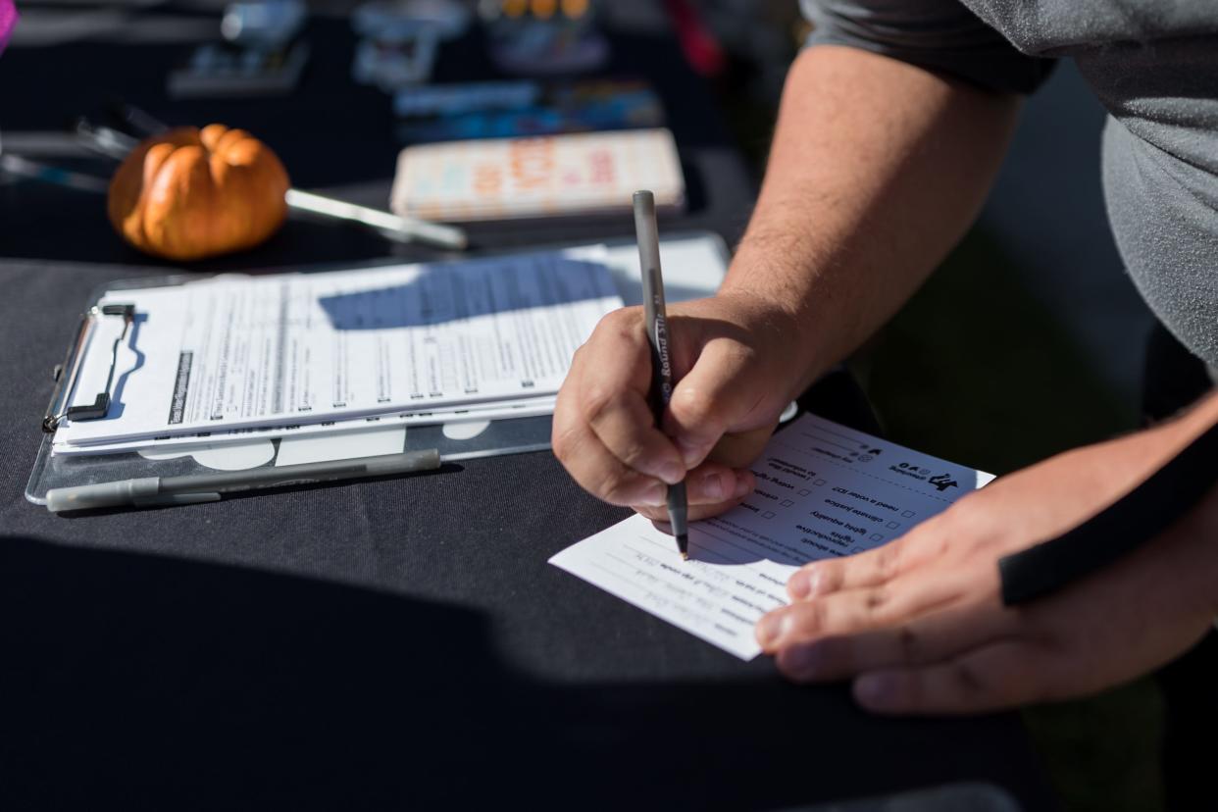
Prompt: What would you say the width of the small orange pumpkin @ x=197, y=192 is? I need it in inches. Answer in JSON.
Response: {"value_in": 3.3}

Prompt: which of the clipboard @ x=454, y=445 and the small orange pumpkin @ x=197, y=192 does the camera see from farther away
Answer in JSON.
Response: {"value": "small orange pumpkin"}

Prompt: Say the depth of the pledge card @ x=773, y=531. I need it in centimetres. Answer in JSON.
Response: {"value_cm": 60.6}

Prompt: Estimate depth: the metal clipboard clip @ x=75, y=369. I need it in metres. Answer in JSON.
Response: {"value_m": 0.693}

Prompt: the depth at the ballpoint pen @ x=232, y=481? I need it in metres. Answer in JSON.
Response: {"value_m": 0.634}

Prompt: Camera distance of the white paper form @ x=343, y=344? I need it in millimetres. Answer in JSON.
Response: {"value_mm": 709}

